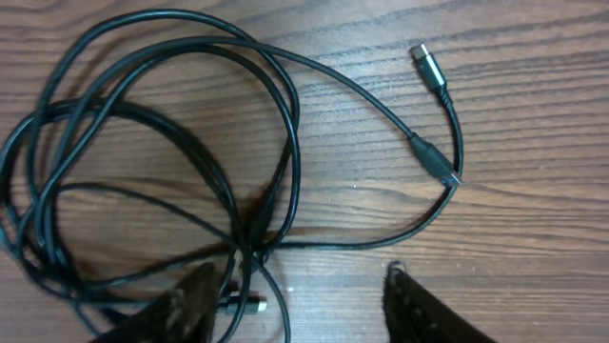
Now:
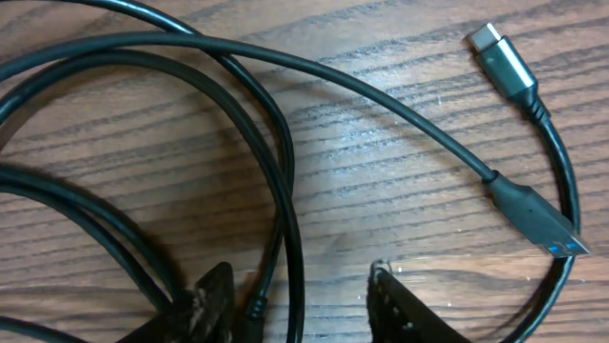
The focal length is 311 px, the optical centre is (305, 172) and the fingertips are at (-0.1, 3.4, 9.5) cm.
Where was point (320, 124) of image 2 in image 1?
[316, 95]
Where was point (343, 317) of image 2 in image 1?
[319, 210]
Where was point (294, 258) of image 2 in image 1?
[295, 172]
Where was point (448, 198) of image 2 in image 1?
[388, 147]
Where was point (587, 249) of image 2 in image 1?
[461, 182]
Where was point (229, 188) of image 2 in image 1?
[259, 128]
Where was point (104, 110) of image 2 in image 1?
[187, 75]
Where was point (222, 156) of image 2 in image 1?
[256, 109]
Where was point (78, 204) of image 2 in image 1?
[172, 131]
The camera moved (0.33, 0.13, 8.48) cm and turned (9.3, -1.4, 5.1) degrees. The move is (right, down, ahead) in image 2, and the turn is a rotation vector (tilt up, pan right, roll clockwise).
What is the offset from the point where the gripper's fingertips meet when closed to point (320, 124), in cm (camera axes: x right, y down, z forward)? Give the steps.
Match in image 1: (316, 95)
Lens distortion: small
Corrected for the turn = (316, 95) rotated by (-9.3, 1.4, -5.1) degrees = (319, 146)
Parallax in y = 146 - 124 = 22 px
Pixels from centre = 146 - 172 = -26 px
Depth = (focal length · move down - pixels from centre · move ahead) / parallax = (311 · 0.13 - (-26) · 8.48) / 22 = (40.43 - (-220.48)) / 22 = 260.91 / 22 = 11.9 cm
Right of the camera = (x - centre x) · depth / focal length = (320 - 305) · 11.9 / 311 = 0.6 cm
Down from the camera = (y - centre y) · depth / focal length = (124 - 172) · 11.9 / 311 = -1.8 cm
From the fingertips = (right, down, depth) - fingertips = (0.6, -1.8, 11.9) - (-0.1, 3.4, 9.5) = (0.7, -5.2, 2.4) cm
Is that point where the fingertips would close? no
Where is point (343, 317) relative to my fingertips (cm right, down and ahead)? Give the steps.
Match in image 1: (319, 210)
Lens distortion: small
Corrected for the turn = (319, 210) rotated by (-9.3, 1.4, -5.1) degrees = (333, 261)
Parallax in y = 261 - 317 = -56 px
Pixels from centre = 261 - 172 = 89 px
Depth = (focal length · move down - pixels from centre · move ahead) / parallax = (311 · 0.13 - 89 · 8.48) / (-56) = (40.43 - 754.72) / (-56) = -714.29 / (-56) = 12.8 cm
Right of the camera = (x - centre x) · depth / focal length = (343 - 305) · 12.8 / 311 = 1.6 cm
Down from the camera = (y - centre y) · depth / focal length = (317 - 172) · 12.8 / 311 = 6.0 cm
From the fingertips = (right, down, depth) - fingertips = (1.6, 6.0, 12.8) - (-0.1, 3.4, 9.5) = (1.7, 2.6, 3.3) cm
Is that point where the fingertips would close? no
